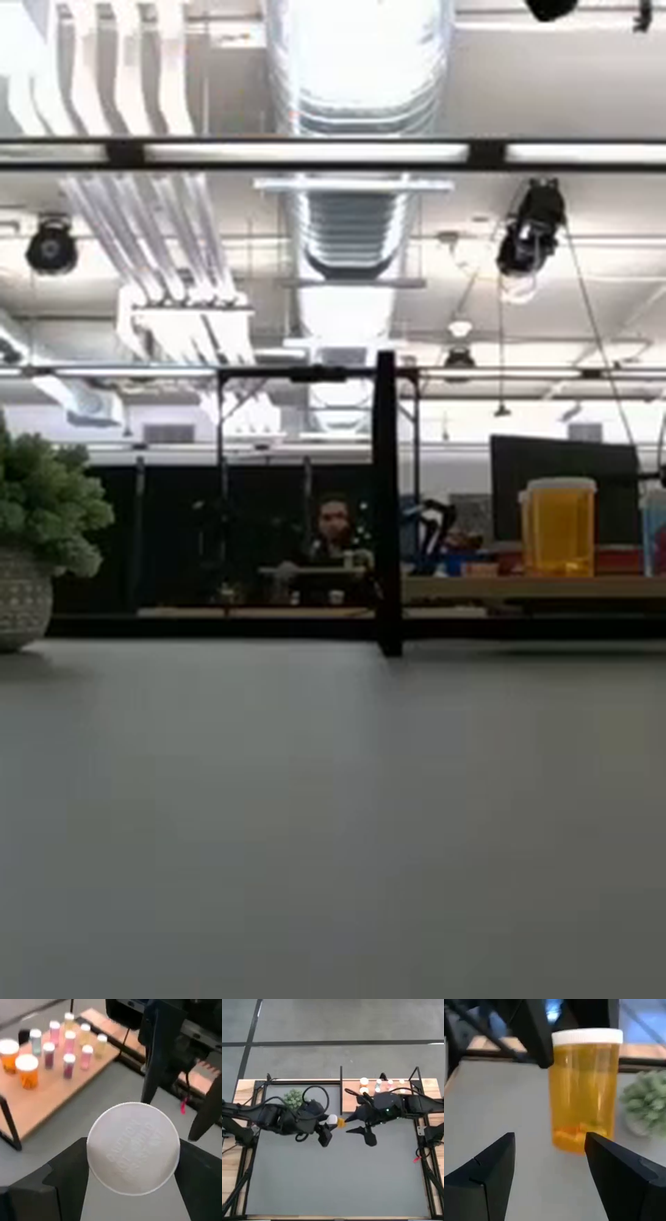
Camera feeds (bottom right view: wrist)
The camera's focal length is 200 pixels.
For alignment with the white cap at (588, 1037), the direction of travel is right.
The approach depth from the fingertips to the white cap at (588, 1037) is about 17 millimeters.
